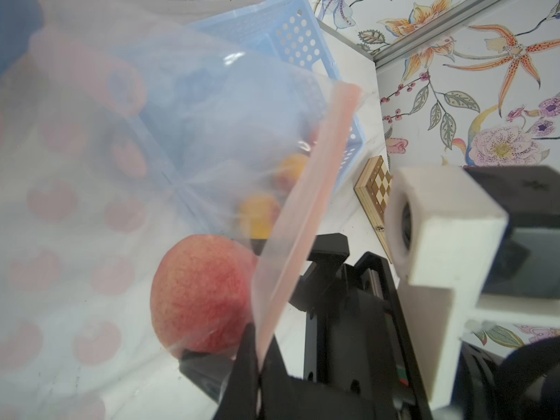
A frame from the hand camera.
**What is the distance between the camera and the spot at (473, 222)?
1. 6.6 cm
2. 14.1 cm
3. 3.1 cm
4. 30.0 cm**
1

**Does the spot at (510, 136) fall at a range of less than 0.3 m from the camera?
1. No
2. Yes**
1

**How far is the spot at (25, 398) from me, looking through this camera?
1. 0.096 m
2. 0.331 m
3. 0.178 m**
3

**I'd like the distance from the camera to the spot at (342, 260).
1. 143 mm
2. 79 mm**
1

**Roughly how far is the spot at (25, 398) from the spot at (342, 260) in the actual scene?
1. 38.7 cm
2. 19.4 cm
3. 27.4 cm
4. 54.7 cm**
3

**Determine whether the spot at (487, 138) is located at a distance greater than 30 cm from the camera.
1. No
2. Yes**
2

